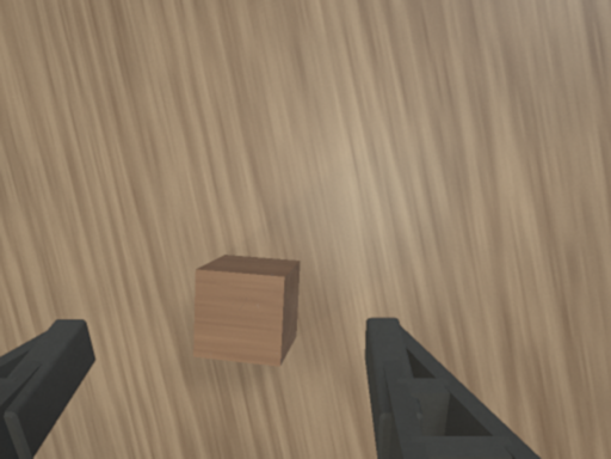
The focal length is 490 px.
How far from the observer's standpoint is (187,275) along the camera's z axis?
0.691ft

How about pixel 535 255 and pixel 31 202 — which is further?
pixel 31 202

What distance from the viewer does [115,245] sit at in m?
0.215

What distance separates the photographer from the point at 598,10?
17.4 cm

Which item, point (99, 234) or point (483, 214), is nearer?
point (483, 214)

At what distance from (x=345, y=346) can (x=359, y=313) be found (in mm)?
15

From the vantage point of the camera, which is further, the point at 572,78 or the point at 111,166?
the point at 111,166

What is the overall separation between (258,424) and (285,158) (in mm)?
116

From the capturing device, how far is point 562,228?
184 millimetres

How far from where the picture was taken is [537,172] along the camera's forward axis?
0.184m

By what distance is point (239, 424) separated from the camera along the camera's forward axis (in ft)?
0.704

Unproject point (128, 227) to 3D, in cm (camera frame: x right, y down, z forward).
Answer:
(-7.7, -0.1, 21.3)

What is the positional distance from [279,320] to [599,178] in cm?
12.9

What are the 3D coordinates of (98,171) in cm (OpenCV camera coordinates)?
(-9.0, -2.5, 21.2)

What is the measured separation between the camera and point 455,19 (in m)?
0.182

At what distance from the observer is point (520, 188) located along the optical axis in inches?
7.29

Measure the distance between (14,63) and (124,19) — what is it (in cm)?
5.5

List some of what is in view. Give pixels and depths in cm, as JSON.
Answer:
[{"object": "block", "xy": [246, 308], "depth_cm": 17.3}]
